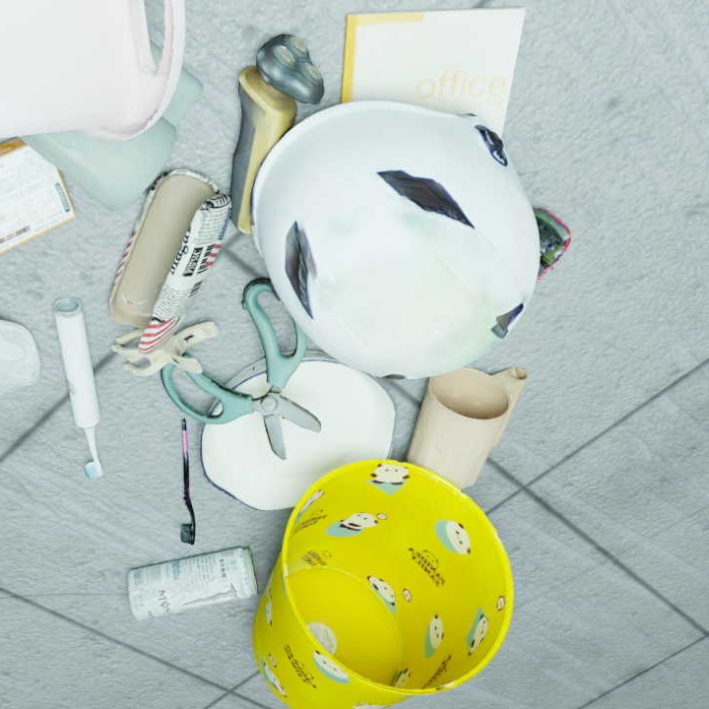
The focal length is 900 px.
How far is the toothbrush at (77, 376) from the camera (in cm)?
88.1
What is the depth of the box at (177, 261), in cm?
77.3
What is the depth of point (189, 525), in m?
0.976
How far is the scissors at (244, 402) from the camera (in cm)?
84.5
